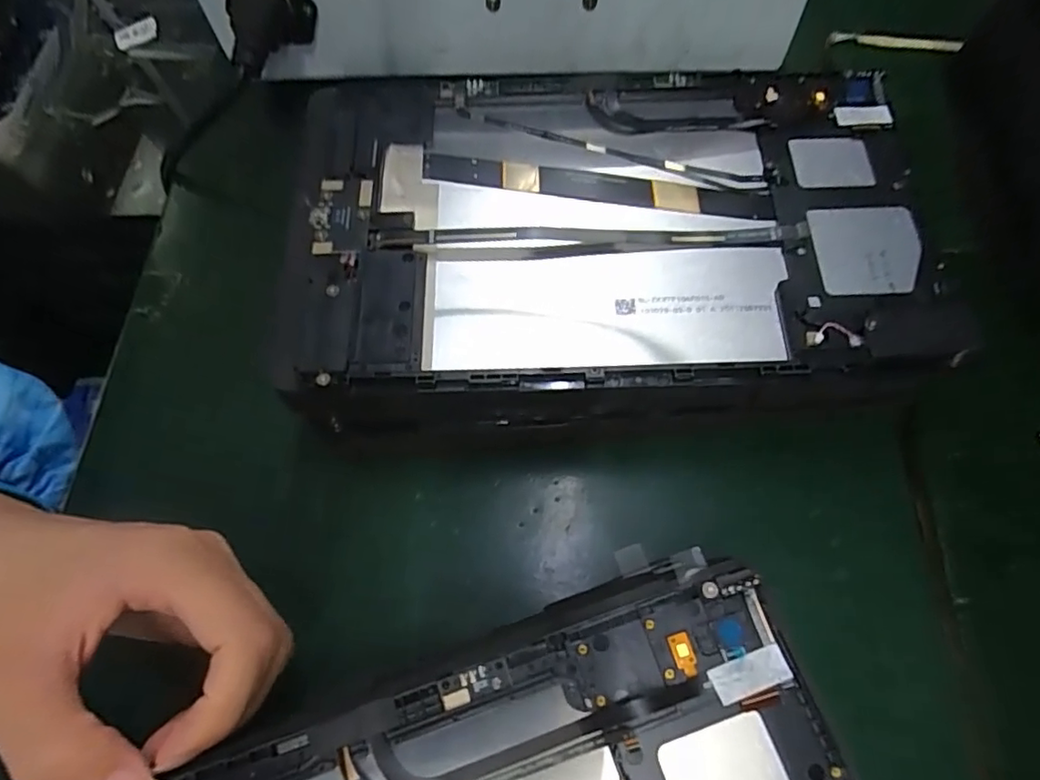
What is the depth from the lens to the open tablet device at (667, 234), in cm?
23.3
